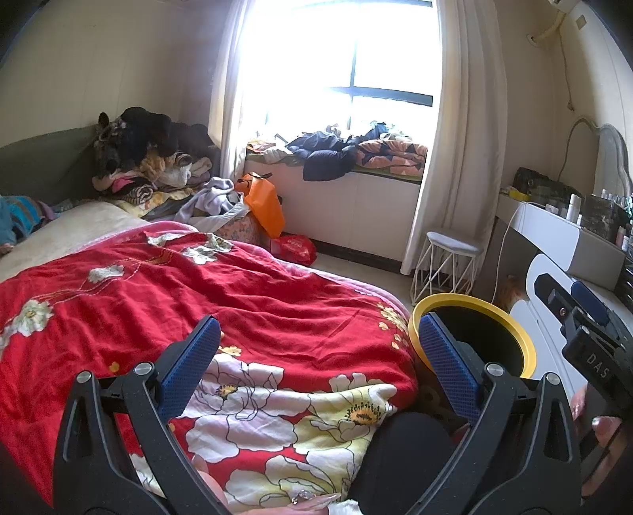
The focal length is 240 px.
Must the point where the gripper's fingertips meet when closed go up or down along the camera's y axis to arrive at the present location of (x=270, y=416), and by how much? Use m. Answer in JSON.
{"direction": "down", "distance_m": 0.143}

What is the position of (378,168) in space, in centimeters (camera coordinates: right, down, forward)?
(40.8, -55.2, 151.0)

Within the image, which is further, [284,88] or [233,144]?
[284,88]

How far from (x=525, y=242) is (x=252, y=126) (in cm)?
234.0

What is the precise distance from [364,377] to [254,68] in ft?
7.353

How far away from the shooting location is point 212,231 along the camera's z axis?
56.37 inches

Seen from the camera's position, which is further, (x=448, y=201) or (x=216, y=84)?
(x=216, y=84)

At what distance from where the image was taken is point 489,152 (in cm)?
109.4

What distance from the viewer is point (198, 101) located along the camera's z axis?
194.6cm

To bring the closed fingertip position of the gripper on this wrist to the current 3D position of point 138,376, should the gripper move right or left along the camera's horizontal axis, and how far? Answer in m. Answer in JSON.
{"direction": "left", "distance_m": 0.059}

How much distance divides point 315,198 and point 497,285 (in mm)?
1450

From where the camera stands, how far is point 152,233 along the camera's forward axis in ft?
2.071

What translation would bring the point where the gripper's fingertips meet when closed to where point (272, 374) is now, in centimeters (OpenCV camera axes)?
(-5.3, 11.3, 13.5)

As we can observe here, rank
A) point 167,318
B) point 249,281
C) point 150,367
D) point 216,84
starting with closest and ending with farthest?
1. point 150,367
2. point 167,318
3. point 249,281
4. point 216,84

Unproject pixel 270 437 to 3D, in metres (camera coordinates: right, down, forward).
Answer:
(-0.048, 0.191, 0.195)

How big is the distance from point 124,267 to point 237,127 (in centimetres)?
164.9

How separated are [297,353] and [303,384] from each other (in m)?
0.057

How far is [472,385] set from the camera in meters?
0.061

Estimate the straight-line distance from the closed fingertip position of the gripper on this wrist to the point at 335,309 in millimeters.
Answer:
302

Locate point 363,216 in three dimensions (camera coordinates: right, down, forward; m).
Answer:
(0.329, -0.252, 1.669)

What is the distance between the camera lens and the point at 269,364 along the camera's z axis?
290 mm

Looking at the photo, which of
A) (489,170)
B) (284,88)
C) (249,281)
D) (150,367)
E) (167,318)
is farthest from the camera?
(284,88)

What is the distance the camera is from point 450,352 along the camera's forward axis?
7.9 centimetres

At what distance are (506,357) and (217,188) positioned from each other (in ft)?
5.584

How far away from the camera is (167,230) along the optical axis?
690 millimetres

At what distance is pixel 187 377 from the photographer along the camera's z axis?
76 mm
